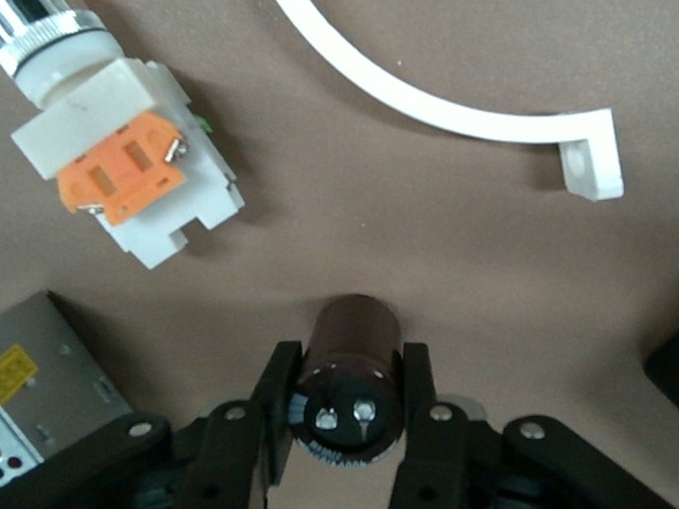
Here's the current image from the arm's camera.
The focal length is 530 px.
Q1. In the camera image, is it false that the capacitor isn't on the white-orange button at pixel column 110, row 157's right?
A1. yes

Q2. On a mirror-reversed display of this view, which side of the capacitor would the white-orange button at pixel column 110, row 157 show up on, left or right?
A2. right

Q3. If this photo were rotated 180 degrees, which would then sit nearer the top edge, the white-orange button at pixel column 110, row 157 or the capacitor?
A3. the capacitor

